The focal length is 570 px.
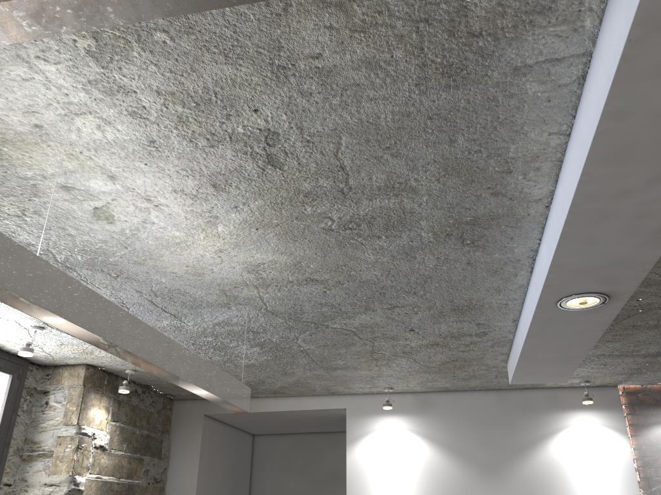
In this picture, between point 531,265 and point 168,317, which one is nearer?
point 531,265

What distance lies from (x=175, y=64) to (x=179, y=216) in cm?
78

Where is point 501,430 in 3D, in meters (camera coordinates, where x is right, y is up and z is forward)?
(1.36, -1.46, 4.55)

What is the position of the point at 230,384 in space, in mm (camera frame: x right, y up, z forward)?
(-435, -598, 2495)

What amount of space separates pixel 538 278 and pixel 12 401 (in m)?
3.38

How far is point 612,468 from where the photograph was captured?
428 cm

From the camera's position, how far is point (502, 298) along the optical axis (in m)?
2.76

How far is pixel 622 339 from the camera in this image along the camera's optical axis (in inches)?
133

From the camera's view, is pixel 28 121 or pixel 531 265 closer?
pixel 28 121

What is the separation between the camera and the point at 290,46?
1.31 meters

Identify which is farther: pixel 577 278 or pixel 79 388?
pixel 79 388

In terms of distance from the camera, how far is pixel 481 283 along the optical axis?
2593 millimetres

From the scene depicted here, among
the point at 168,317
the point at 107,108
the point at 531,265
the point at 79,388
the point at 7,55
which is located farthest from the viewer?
the point at 79,388

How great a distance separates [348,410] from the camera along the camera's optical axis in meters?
4.86

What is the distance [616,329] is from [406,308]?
1.24 metres

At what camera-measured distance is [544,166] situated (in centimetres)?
173

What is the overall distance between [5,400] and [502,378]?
345cm

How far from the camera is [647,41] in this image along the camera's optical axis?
110cm

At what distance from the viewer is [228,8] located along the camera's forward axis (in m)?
1.21

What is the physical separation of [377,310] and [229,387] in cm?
87

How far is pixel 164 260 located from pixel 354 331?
129 cm

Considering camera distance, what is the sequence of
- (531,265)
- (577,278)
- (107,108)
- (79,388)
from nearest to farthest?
1. (107,108)
2. (577,278)
3. (531,265)
4. (79,388)

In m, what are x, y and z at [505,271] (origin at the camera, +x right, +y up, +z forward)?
(0.75, -0.10, 2.46)
